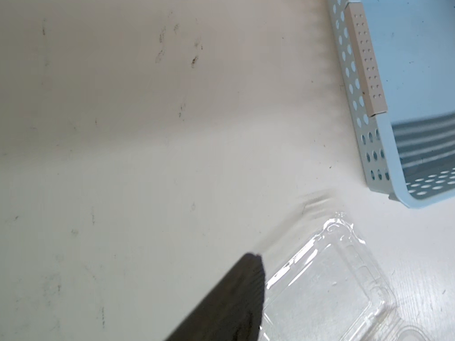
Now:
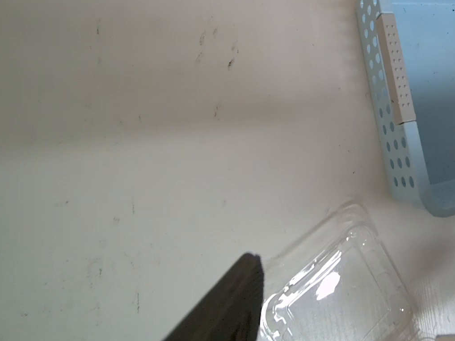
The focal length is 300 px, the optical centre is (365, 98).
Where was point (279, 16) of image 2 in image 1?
[245, 10]
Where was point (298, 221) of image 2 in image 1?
[273, 220]
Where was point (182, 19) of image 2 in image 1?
[138, 16]
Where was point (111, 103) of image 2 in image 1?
[63, 108]
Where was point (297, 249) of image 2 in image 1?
[272, 249]
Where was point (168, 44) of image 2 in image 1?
[125, 44]
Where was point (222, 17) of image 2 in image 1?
[183, 13]
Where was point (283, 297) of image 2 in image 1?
hidden
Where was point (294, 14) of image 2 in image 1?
[262, 7]
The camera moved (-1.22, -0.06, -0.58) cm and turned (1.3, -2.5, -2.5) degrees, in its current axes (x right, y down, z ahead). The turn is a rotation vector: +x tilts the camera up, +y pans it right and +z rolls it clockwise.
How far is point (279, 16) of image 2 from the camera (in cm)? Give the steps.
In image 1: (245, 10)
Lens distortion: small, but non-square pixels can throw off triangulation
Depth by eye ≈ 28.6 cm
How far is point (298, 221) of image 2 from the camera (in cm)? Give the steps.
In image 1: (273, 220)
Lens distortion: small, but non-square pixels can throw off triangulation
Depth by eye ≈ 24.9 cm
